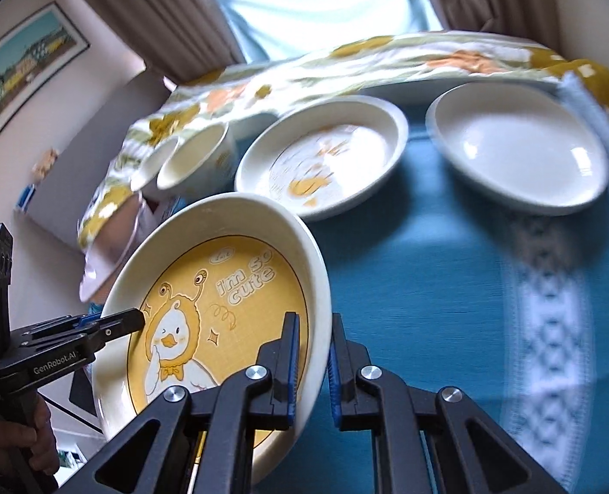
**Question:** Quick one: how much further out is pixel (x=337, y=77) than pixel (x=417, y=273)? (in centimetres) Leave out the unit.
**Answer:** 57.7

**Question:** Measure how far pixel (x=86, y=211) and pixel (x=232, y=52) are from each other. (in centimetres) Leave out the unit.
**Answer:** 110.0

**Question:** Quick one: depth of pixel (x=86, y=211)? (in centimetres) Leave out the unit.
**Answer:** 76.2

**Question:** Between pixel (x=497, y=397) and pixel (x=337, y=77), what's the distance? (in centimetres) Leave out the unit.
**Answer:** 91.3

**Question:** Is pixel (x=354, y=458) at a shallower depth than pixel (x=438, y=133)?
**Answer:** Yes

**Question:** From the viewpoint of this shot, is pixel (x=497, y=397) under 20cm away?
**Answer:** Yes

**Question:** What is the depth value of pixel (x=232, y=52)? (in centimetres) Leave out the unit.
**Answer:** 113.7

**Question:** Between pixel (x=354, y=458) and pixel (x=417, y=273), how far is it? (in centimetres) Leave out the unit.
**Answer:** 13.0

